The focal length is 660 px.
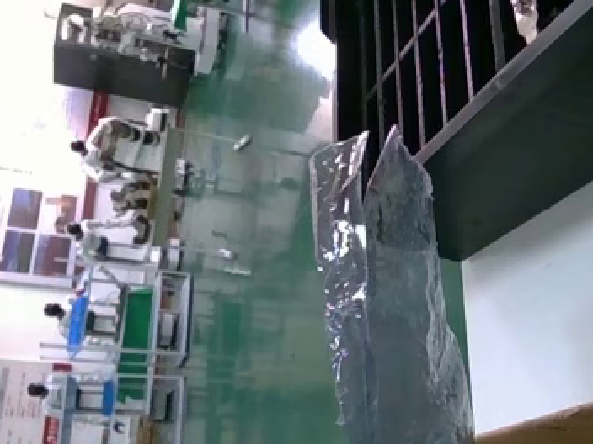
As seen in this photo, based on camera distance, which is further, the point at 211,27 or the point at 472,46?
the point at 211,27

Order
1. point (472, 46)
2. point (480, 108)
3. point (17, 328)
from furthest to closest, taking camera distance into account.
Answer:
point (17, 328), point (472, 46), point (480, 108)

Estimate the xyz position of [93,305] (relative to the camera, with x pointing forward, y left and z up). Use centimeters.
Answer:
(629.7, 189.0, -79.0)

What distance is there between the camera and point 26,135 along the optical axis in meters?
7.44

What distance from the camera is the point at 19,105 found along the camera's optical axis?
296.40 inches

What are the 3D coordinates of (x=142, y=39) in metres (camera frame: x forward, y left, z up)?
(6.880, 1.530, 1.819)

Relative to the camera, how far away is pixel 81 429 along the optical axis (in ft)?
20.29

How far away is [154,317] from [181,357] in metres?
0.45

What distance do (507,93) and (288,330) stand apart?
3335mm

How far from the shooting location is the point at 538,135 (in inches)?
18.14

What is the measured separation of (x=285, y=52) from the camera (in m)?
4.59

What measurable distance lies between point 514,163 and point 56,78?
7640 mm

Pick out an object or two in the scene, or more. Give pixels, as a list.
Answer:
- bag [400,323]

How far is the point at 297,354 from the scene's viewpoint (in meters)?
3.47

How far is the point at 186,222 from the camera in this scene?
285.38 inches

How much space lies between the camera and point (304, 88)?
4.09 metres

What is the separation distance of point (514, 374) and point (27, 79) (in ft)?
25.98

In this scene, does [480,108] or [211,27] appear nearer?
[480,108]
